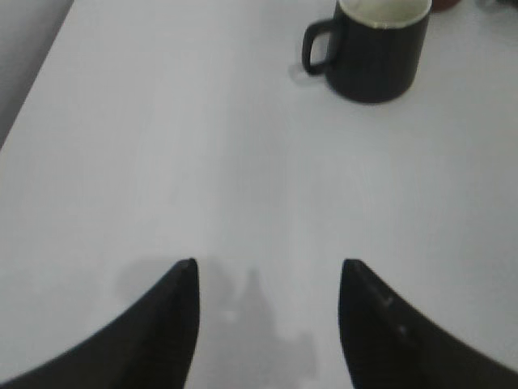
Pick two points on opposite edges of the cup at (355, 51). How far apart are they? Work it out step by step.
Real size ≈ 10.7 cm
Edges: (302, 51), (420, 51)
Size in the image = 420 - 302 = 118 px
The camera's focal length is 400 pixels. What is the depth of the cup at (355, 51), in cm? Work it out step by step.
Distance from the camera = focal length · real size / size in the image = 400 · 10.7 / 118 = 36.3 cm
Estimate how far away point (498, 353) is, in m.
0.269
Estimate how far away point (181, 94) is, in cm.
42.4
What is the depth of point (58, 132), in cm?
40.3
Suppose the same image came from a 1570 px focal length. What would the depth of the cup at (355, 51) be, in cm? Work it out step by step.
Distance from the camera = focal length · real size / size in the image = 1570 · 10.7 / 118 = 142.4 cm
